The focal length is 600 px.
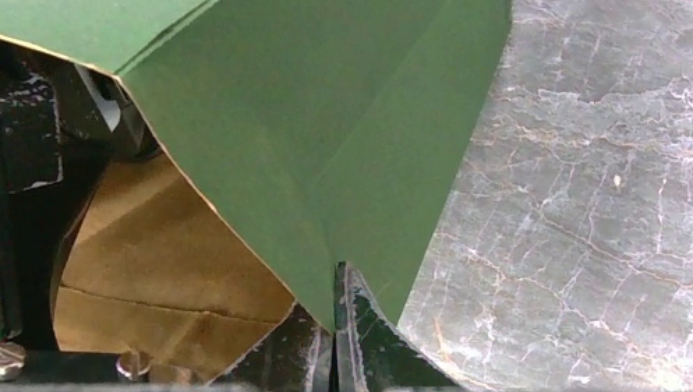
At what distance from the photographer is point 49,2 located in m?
0.10

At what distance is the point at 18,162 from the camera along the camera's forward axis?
11.7cm

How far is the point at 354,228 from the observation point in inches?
6.10

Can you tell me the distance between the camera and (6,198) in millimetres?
118

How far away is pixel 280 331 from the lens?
10.1cm

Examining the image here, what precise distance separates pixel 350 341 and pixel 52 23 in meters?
0.07

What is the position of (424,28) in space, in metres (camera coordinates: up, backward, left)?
(0.054, -0.198, -0.025)

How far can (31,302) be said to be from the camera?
16.7cm

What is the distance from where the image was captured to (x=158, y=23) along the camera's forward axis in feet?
0.30

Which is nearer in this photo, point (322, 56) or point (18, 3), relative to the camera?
point (18, 3)

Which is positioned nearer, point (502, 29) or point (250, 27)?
point (250, 27)

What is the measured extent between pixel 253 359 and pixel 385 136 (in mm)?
95

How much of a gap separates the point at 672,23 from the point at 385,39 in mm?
199

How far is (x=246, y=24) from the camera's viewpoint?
106 millimetres

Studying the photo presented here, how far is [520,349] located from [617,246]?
68 millimetres

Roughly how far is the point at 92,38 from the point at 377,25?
89 mm

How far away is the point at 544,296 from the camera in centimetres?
29.5

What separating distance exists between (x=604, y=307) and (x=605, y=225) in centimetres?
3.9

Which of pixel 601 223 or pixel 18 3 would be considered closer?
pixel 18 3

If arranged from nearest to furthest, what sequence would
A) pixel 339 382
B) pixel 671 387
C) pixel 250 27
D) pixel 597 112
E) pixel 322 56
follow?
pixel 339 382
pixel 250 27
pixel 322 56
pixel 671 387
pixel 597 112

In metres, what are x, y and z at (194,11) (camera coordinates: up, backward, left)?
(0.029, -0.096, 0.024)

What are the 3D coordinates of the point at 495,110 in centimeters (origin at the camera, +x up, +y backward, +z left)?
(4.5, -32.0, -7.9)

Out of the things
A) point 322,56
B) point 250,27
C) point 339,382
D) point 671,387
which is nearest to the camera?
point 339,382
